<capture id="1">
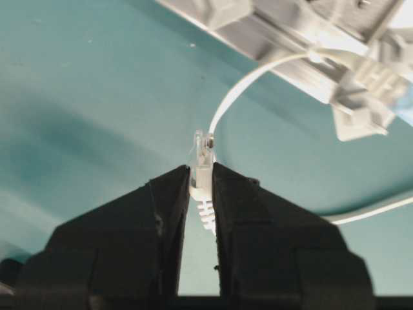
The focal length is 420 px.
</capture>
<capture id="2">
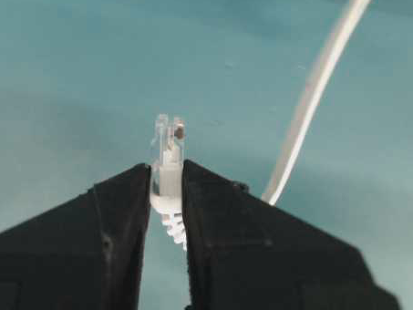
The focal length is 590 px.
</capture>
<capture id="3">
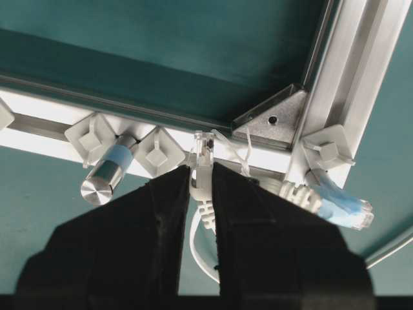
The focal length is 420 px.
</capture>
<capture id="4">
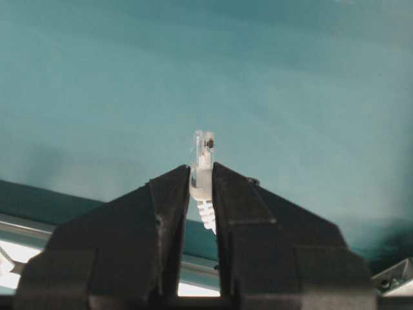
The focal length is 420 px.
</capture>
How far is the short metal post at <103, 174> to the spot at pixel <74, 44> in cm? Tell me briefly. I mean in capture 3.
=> Roughly 9.4 cm in a straight line.
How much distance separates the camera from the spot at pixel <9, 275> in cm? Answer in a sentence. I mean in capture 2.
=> The camera is 7.8 cm from the spot at pixel <9, 275>.
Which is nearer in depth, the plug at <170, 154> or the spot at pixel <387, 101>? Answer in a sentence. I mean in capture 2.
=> The closer one is the plug at <170, 154>.
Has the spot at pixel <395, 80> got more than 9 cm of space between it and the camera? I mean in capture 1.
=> Yes
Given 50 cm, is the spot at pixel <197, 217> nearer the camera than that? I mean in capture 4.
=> Yes
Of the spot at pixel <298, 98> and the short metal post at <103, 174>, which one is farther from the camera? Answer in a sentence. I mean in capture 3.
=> The spot at pixel <298, 98> is the more distant one.
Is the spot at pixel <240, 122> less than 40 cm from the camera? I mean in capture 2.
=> Yes
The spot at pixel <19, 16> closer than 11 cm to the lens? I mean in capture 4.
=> No
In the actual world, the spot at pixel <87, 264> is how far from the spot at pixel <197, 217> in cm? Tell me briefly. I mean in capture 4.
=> Around 17.0 cm.
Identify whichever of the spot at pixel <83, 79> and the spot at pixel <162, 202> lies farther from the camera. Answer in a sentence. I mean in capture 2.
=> It would be the spot at pixel <83, 79>.
